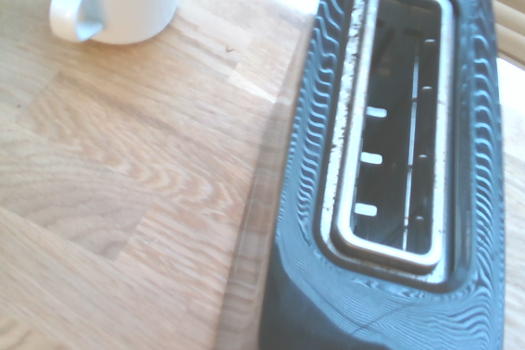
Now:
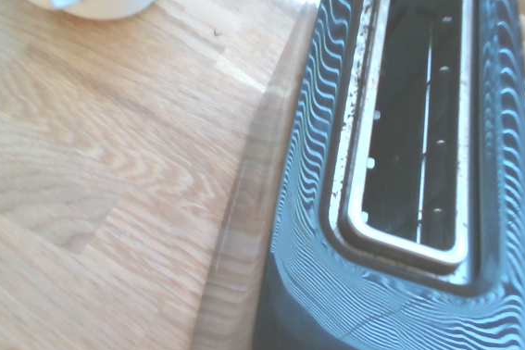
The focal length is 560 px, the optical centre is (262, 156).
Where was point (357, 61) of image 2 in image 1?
[346, 87]
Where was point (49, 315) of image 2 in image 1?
[91, 315]
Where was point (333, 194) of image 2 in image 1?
[326, 209]
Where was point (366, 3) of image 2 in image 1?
[353, 32]
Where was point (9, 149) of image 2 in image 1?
[48, 169]
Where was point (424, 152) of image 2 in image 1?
[410, 164]
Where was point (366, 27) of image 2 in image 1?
[354, 55]
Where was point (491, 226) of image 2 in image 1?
[463, 231]
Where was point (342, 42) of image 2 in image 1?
[330, 71]
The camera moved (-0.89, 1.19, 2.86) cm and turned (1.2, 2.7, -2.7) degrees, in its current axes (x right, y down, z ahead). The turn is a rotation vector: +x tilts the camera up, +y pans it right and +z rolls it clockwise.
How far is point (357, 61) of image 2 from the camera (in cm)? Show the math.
Same point in image 1: (346, 87)
Lens distortion: small
Corrected for the turn = (346, 87) rotated by (-1.2, -2.7, 2.7) degrees = (322, 103)
Shift in y = 103 − 61 = 42 px
Pixels from centre = 103 − 156 = -53 px
Depth = (focal length × move down − pixels from centre × move ahead) / shift = (560 × 1.19 − (-53) × 2.86) / 42 = (666.4 − (-151.58)) / 42 = 817.98 / 42 = 19.5 cm
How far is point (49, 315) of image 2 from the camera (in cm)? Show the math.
Same point in image 1: (91, 315)
Lens distortion: small
Corrected for the turn = (91, 315) rotated by (-1.2, -2.7, 2.7) degrees = (53, 321)
Shift in y = 321 − 315 = 6 px, too small to triangulate
Depth by eye ≈ 26.1 cm
